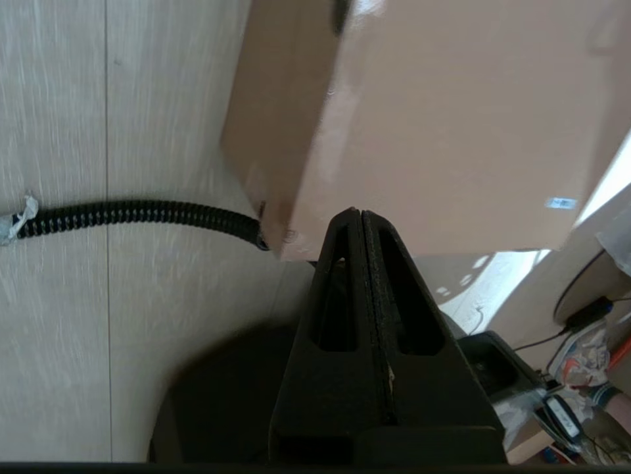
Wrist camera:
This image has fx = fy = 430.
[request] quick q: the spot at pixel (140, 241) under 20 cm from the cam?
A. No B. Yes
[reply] A
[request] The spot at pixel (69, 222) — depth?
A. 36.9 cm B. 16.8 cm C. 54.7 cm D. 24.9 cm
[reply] A
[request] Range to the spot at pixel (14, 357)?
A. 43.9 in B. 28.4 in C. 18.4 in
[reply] C
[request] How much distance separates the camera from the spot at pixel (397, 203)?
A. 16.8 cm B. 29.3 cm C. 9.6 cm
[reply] B
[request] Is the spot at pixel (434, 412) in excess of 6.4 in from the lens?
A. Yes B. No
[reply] B
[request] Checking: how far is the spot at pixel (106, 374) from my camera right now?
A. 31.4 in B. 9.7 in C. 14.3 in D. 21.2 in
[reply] D
